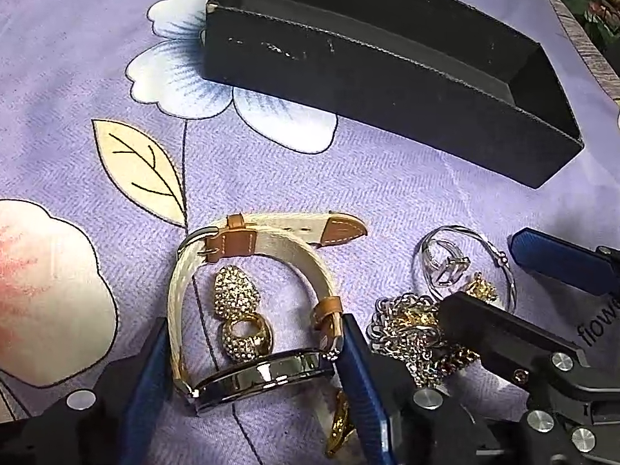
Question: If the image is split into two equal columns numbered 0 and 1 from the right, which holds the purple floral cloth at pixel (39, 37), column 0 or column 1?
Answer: Column 1.

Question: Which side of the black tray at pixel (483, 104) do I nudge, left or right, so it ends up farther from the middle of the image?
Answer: Left.

